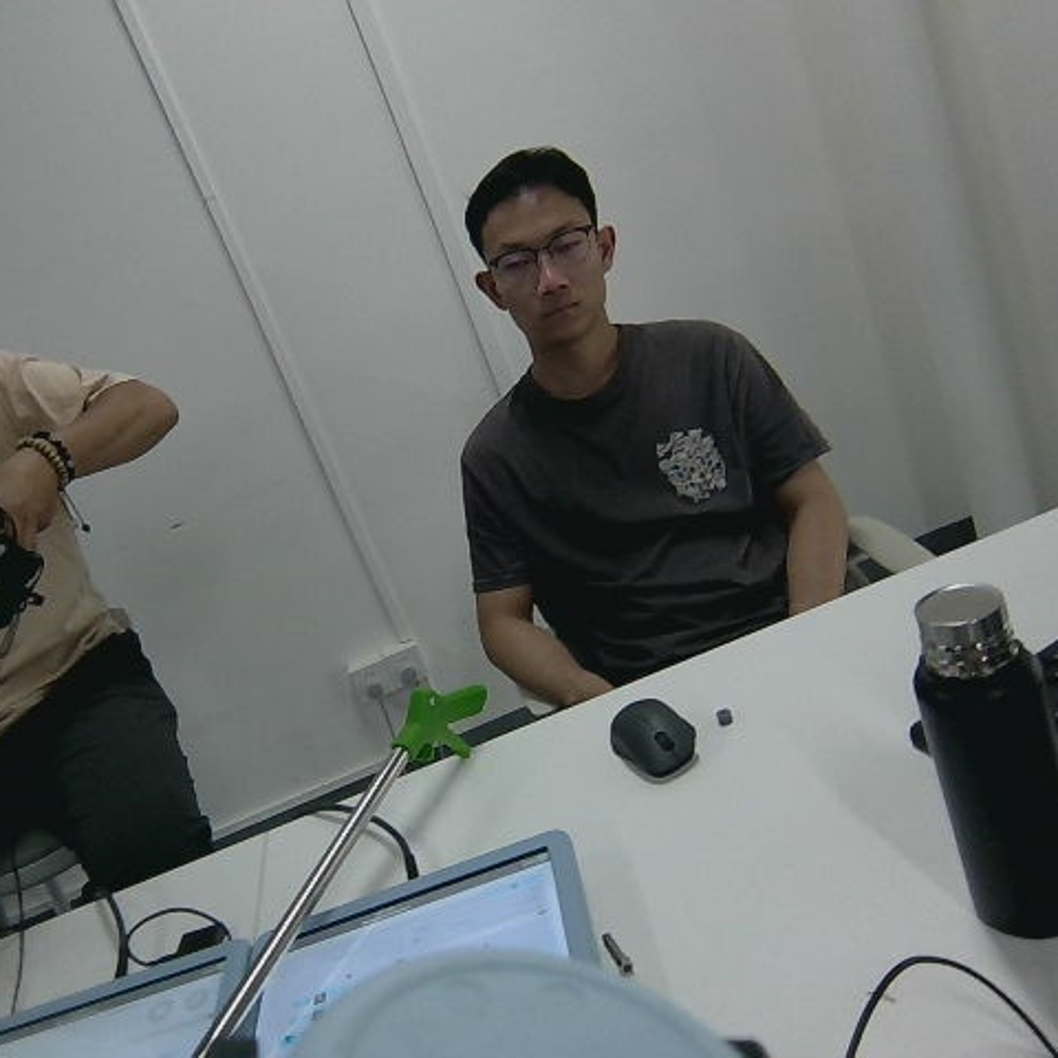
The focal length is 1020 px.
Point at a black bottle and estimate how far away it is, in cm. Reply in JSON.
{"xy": [977, 682], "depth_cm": 59.2}
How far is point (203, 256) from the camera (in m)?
2.117
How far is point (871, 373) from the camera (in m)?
2.294
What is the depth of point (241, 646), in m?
2.358
